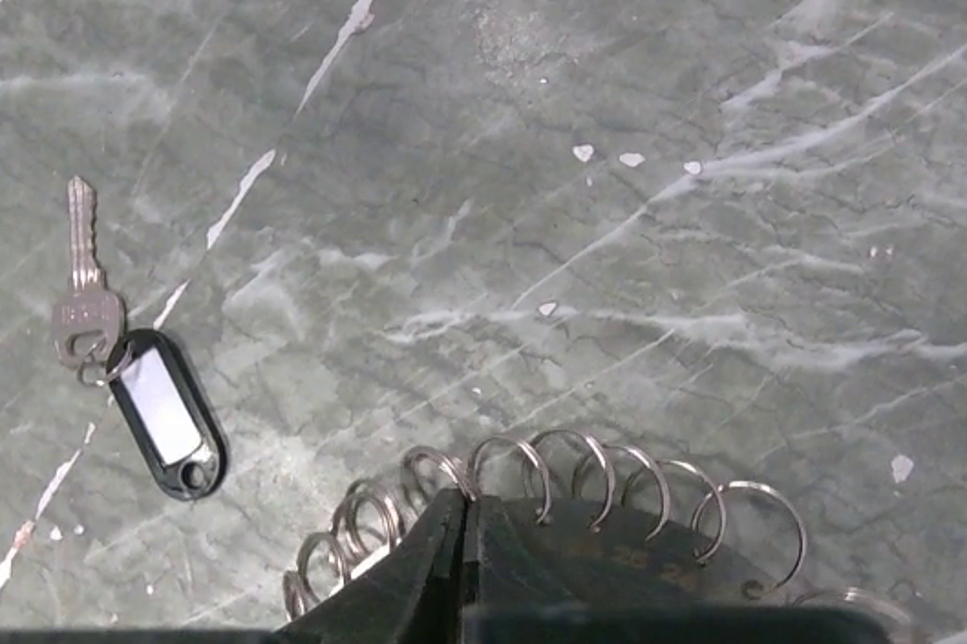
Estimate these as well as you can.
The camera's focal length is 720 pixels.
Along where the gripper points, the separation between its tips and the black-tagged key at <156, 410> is 3.9 centimeters.
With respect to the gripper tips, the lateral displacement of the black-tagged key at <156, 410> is 8.7 centimeters to the left.
